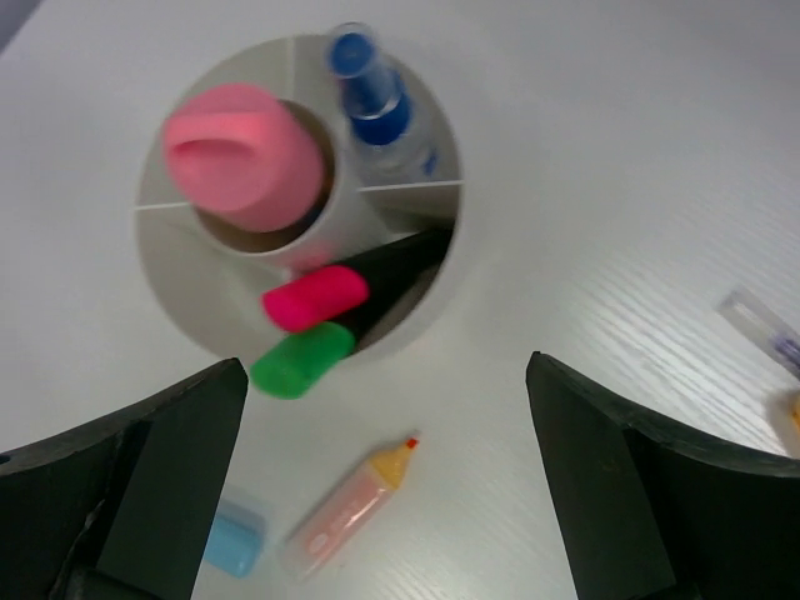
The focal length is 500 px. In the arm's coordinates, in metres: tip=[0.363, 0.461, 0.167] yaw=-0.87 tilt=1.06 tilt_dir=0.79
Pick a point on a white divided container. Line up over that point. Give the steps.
White divided container: pixel (209, 269)
Going straight down, the gripper lands at: (431, 380)
Gap right in the picture: about -0.091 m
Gap up in the picture: about 0.048 m
Picture right, in the arm's axes = (cos(yaw), sin(yaw)) = (cos(-0.87), sin(-0.87)) = (0.645, -0.764)
Picture up, in the arm's axes = (-sin(yaw), cos(yaw)) = (0.764, 0.645)
Move = gap right * picture right + gap up * picture up = -0.091 * (0.645, -0.764) + 0.048 * (0.764, 0.645) = (-0.022, 0.100) m
Goal = tip + move = (0.363, 0.461) + (-0.022, 0.100) = (0.341, 0.561) m
Length of the move = sqrt((-0.022)^2 + 0.100^2) = 0.102 m
Already lined up (within 0.02 m)? 0.102 >= 0.02, so no
